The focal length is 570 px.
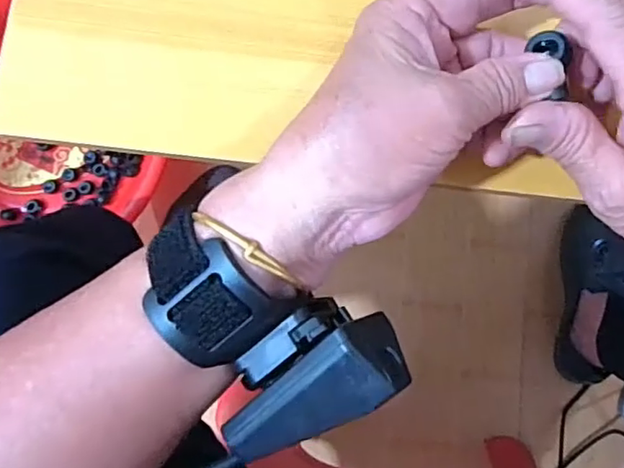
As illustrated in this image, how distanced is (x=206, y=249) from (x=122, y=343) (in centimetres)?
4.2

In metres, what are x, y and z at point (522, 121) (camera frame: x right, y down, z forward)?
(0.073, -0.039, 0.186)

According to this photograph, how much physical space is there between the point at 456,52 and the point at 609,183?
7.6 cm

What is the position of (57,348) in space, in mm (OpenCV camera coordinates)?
(-82, 36, 208)

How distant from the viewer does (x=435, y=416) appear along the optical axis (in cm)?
73.3

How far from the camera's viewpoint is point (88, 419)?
20.6cm

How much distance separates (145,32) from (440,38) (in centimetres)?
12.8

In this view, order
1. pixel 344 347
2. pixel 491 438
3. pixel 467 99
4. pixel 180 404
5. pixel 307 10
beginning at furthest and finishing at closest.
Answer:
pixel 491 438, pixel 307 10, pixel 180 404, pixel 344 347, pixel 467 99

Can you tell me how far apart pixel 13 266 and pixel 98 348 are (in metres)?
0.128

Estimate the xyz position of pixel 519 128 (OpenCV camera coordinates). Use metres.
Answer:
(0.072, -0.036, 0.186)

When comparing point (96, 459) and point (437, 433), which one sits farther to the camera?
point (437, 433)

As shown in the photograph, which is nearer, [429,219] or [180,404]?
[180,404]

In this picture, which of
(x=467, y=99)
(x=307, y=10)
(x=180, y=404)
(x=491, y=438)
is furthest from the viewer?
(x=491, y=438)

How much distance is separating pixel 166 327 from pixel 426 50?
0.128 m

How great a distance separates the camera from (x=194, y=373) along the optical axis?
212 mm

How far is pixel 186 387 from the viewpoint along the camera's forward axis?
214 mm

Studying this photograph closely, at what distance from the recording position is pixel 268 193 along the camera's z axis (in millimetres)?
189

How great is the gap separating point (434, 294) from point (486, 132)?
0.554m

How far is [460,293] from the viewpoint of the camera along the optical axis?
0.726m

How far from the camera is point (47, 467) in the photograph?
0.675 ft

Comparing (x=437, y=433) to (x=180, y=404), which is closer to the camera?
(x=180, y=404)

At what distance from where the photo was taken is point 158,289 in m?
0.199

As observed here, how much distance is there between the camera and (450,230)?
726mm
